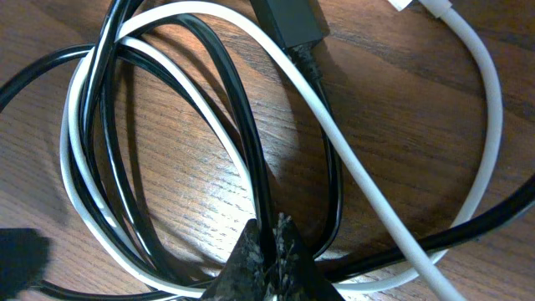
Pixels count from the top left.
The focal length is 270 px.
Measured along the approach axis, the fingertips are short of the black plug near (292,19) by 1.7 centimeters.
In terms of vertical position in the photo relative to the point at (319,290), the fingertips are further up.
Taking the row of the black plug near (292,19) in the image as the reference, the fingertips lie below it.
